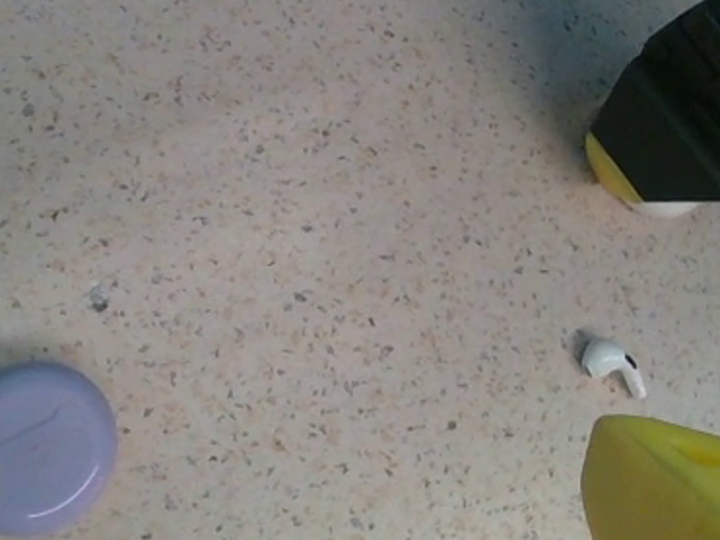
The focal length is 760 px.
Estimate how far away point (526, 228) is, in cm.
31.9
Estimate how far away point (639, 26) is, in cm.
37.9
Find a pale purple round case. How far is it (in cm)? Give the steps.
Position in the image: (39, 445)
Opposite edges: (29, 361), (63, 529)
Span in the image = √((63 - 29)² + (529 - 361)²) = 171 px
Physical span ≈ 4.9 cm
Distance from the camera = focal length · physical span / span in the image = 760 · 4.9 / 171 = 21.8 cm
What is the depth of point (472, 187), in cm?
31.6
